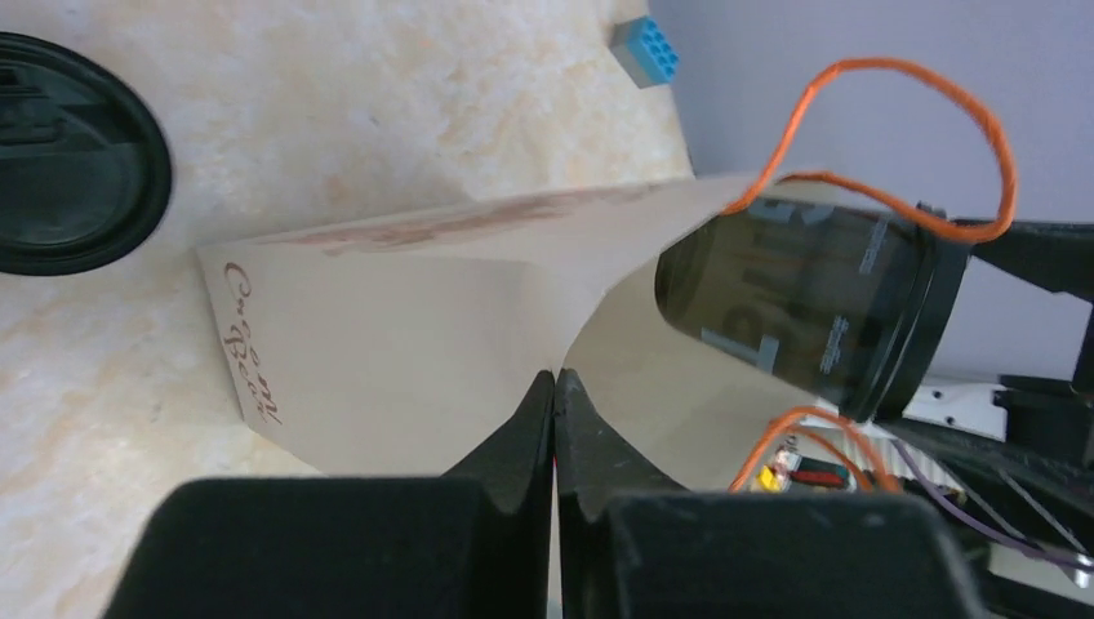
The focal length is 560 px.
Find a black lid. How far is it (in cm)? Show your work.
Location: (85, 157)
Edges: (85, 58), (85, 270)
Apparent size = 270 - 58 = 212 px
Physical size ≈ 8.8 cm
Distance = focal length × physical size / apparent size = 560 × 8.8 / 212 = 23.2 cm
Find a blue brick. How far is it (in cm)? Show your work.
Location: (644, 52)
Edges: (623, 66), (665, 38)
Apparent size = √((665 - 623)² + (66 - 38)²) = 50 px
Physical size ≈ 4.9 cm
Distance = focal length × physical size / apparent size = 560 × 4.9 / 50 = 54.9 cm
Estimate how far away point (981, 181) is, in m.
0.59
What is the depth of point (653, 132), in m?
0.64
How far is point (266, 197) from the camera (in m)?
0.34
